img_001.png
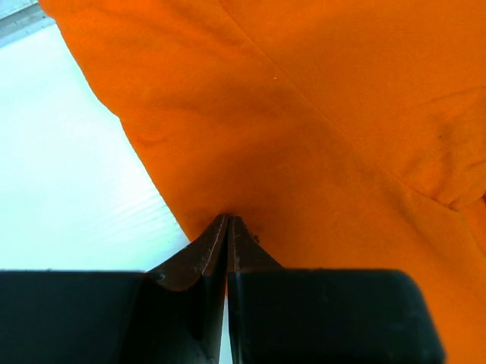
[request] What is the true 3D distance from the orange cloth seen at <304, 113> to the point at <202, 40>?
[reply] 6.0 cm.
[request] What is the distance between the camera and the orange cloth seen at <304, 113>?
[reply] 14.6 cm.
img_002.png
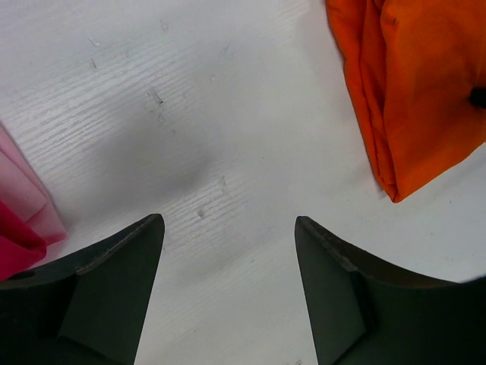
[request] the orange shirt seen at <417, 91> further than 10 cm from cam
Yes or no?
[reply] Yes.
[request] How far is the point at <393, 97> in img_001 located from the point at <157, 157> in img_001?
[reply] 12.0 cm.
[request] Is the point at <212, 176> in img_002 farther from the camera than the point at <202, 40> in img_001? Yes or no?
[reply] Yes.
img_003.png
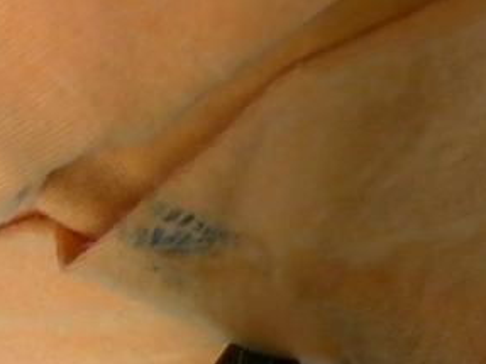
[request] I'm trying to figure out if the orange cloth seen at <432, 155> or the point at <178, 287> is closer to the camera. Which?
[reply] The orange cloth seen at <432, 155>.
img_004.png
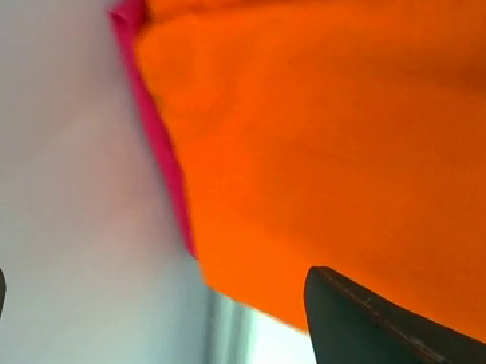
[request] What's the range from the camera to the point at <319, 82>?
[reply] 23.8 cm.
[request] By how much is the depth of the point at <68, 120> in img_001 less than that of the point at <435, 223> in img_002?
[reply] 17.4 cm.
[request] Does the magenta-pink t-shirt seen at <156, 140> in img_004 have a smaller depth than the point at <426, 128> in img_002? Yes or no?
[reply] No.
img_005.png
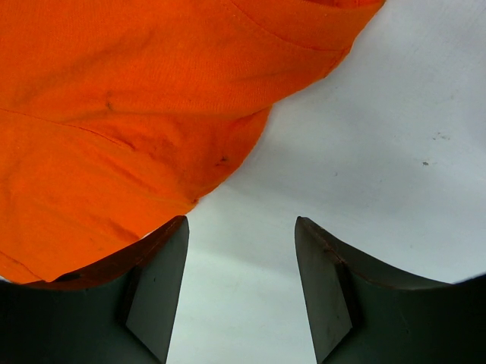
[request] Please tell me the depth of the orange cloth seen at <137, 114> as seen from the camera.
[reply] 15.6 cm.
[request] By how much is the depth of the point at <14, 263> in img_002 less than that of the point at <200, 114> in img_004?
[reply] 12.9 cm.
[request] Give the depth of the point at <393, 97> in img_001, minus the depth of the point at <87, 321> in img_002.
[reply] 7.1 cm.
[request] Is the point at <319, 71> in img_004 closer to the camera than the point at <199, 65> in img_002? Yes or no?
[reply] No.
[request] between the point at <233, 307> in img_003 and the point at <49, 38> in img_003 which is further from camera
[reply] The point at <233, 307> in img_003.
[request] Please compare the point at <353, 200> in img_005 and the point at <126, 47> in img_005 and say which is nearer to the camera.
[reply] The point at <126, 47> in img_005.
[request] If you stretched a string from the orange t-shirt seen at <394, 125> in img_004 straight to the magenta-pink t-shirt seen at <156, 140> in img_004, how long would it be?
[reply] 13.4 cm.
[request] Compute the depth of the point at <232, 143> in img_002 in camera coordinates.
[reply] 22.1 cm.
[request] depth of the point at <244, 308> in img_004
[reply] 38.5 cm.
